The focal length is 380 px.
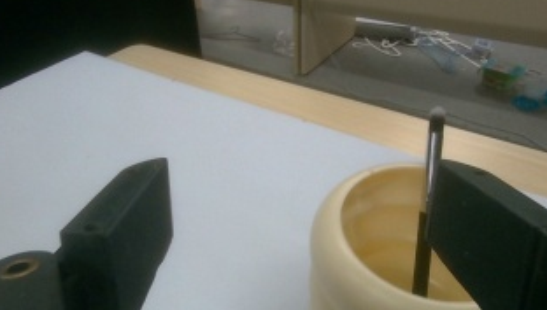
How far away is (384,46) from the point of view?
214.5 centimetres

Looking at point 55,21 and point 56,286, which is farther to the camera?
point 55,21

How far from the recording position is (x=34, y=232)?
312mm

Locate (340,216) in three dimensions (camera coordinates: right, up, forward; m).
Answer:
(0.031, -0.029, 0.179)

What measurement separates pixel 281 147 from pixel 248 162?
3.8cm

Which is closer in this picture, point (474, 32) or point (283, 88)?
point (283, 88)

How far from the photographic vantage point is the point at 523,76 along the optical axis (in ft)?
5.685

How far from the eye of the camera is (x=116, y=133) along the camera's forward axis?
0.417m

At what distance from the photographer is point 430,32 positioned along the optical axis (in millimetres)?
2247

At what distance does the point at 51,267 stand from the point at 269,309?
0.211 meters

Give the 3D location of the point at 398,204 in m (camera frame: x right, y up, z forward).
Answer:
(0.071, -0.028, 0.219)

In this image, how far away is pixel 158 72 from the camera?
57.4 cm

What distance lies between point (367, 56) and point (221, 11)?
1215 millimetres

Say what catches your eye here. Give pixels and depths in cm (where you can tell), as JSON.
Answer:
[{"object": "pen", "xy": [428, 200]}, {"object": "cup", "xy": [384, 295], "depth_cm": 15.0}]

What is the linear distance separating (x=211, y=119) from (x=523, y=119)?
5.072 feet

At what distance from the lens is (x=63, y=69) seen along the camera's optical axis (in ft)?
1.813

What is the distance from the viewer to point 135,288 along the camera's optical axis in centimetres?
7.5

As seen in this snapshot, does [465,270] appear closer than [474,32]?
Yes
